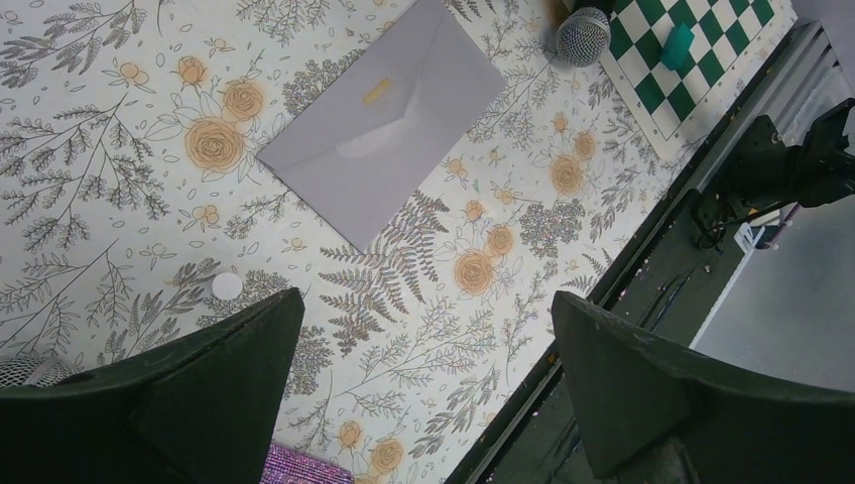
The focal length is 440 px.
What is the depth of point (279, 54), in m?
0.338
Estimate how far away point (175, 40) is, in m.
0.310
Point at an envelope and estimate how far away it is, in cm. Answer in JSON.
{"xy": [363, 145], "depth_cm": 35.8}
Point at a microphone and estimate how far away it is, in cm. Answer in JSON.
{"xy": [583, 35], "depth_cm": 40.6}
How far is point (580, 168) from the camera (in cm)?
45.4
